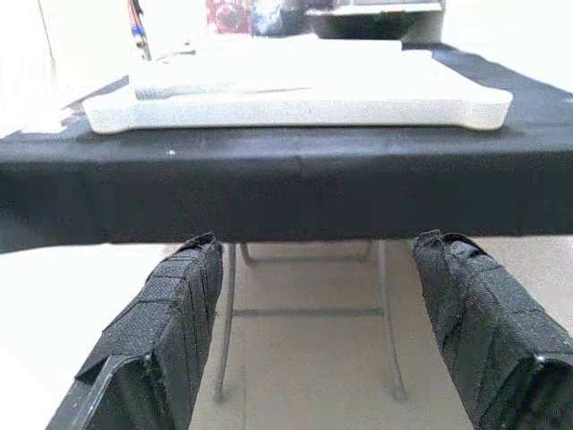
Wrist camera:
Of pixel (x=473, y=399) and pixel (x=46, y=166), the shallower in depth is pixel (x=473, y=399).
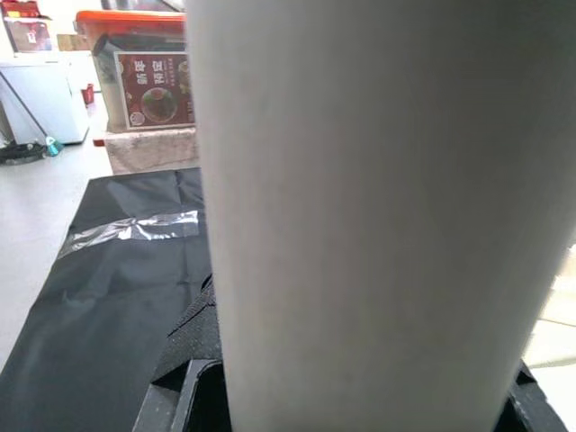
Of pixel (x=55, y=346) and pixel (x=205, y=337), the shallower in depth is pixel (x=205, y=337).
